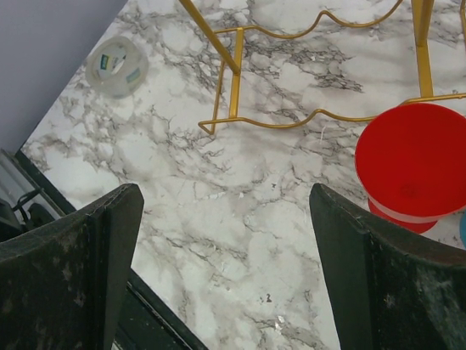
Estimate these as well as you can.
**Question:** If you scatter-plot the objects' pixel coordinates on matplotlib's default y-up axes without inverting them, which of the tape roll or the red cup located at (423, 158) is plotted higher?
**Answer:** the red cup

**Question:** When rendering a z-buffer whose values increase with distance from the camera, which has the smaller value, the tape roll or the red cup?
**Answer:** the red cup

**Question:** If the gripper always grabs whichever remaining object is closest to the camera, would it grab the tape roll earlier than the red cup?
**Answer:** no

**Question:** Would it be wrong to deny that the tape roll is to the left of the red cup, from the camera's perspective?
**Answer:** yes

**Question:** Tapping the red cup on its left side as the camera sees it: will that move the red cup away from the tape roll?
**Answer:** yes

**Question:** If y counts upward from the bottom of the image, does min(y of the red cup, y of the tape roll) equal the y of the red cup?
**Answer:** yes

